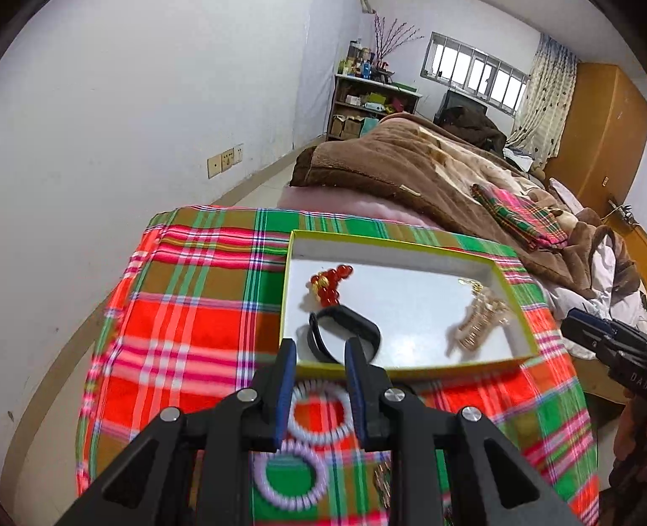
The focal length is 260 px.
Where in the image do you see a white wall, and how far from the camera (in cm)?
(134, 116), 51.1 cm

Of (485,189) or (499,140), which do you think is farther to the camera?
(499,140)

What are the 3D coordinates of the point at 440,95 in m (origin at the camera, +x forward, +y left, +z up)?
(1.913, -1.122, 1.628)

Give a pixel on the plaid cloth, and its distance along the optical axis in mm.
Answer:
(189, 309), 213 mm

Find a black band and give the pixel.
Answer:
(344,330)

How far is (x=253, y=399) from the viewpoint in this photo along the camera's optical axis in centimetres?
6.8

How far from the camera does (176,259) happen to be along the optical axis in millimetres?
253

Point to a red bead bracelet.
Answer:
(329,282)

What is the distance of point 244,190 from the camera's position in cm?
129.7

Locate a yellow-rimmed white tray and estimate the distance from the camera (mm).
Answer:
(407,370), 175 mm

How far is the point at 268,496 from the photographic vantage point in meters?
0.113

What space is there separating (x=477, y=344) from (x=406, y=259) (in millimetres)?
133

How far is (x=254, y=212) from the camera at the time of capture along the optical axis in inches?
13.18

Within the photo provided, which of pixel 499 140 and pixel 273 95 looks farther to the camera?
pixel 499 140

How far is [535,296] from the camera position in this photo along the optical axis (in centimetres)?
31.3

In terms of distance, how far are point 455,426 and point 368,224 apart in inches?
12.56

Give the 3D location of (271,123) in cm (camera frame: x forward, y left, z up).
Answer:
(127.9, 28.3, 78.6)

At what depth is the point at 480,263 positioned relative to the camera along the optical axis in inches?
12.08

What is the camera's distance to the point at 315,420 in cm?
16.5

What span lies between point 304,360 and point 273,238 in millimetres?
159

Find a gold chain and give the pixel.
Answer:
(474, 286)

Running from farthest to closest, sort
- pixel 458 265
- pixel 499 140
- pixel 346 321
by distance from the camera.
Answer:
pixel 499 140 > pixel 458 265 > pixel 346 321

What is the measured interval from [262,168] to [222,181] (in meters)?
0.356
